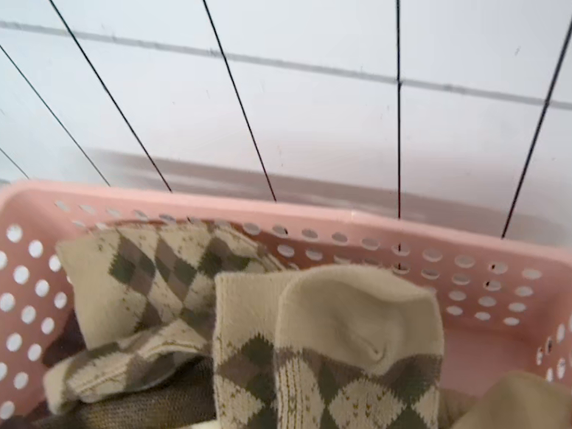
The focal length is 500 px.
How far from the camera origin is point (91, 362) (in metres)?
0.23

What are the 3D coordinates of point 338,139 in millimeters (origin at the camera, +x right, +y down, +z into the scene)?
(26, -32, 234)

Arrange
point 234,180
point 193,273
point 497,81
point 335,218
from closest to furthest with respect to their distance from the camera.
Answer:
point 497,81, point 335,218, point 193,273, point 234,180

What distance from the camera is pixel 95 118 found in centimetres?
30.2

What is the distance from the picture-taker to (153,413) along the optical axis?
0.737 ft

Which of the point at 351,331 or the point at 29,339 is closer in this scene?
the point at 351,331

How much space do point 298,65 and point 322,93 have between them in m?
0.01

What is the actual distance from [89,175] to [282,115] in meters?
0.18

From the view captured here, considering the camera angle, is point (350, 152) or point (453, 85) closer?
point (453, 85)

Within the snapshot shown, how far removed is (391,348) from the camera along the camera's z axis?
0.599 ft

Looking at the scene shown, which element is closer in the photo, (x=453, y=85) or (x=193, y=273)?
(x=453, y=85)

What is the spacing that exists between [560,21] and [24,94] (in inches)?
11.08

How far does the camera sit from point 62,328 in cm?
32.1

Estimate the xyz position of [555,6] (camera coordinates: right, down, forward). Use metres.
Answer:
(0.084, -0.060, 0.145)

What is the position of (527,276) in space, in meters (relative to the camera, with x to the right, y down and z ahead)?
(0.110, 0.026, 0.208)

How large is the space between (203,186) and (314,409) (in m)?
0.17

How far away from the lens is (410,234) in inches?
8.63

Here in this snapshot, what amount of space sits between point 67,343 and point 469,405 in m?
0.23

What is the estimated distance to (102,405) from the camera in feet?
0.76

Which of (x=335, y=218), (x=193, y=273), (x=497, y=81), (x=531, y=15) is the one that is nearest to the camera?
(x=531, y=15)

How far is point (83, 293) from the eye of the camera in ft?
0.95

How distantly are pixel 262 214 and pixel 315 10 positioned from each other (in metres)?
0.10

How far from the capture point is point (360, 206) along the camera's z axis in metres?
0.27
